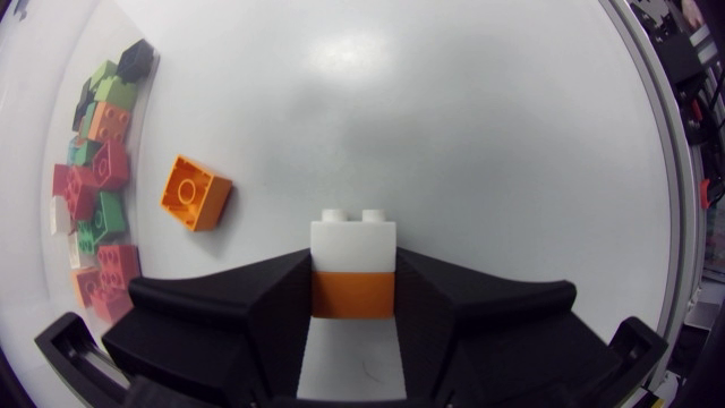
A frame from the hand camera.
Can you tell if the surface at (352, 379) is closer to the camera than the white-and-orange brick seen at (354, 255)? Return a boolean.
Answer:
false
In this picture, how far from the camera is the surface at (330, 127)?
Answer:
about 0.133 m
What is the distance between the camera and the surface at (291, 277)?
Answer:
about 0.068 m
